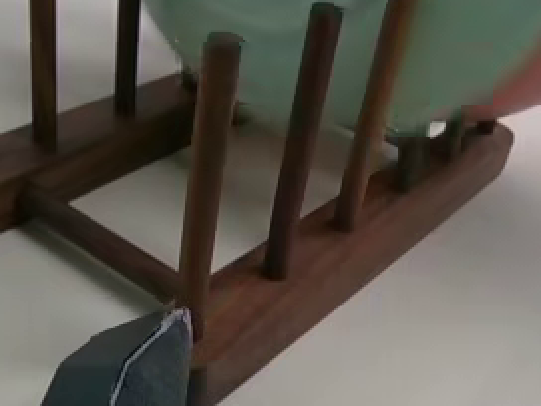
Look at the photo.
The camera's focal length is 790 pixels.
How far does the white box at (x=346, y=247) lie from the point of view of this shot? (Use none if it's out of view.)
none

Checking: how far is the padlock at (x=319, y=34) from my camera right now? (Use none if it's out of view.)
none

